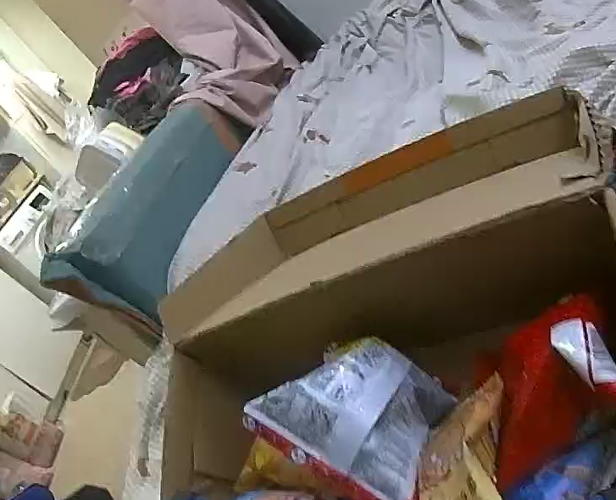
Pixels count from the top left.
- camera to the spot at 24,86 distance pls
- 286.8 centimeters
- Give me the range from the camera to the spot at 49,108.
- 295.4 centimeters
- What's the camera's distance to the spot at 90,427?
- 203.1 centimeters
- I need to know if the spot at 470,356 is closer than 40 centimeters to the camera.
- yes
